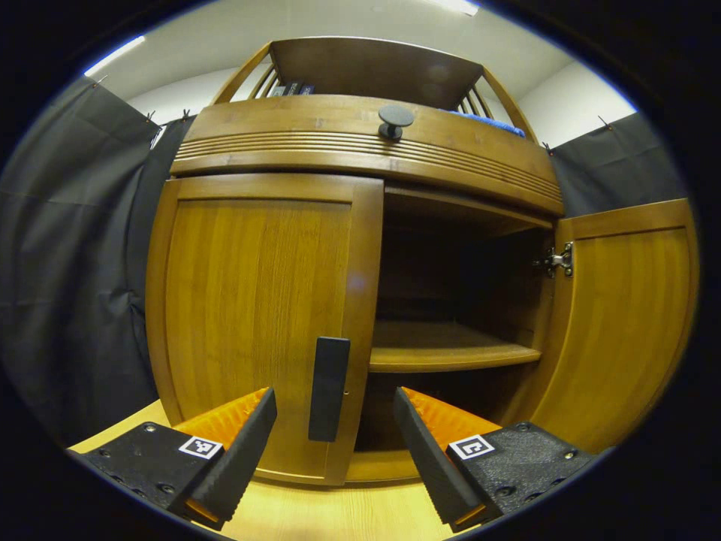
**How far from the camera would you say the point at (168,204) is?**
Approx. 21.4 cm.

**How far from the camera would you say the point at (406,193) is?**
Approx. 25.5 cm.

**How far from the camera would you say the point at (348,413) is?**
Approx. 23.2 cm.

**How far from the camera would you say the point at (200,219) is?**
Approx. 22.3 cm.

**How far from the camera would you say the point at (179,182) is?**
Approx. 21.7 cm.

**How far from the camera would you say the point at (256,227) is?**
Approx. 23.0 cm.

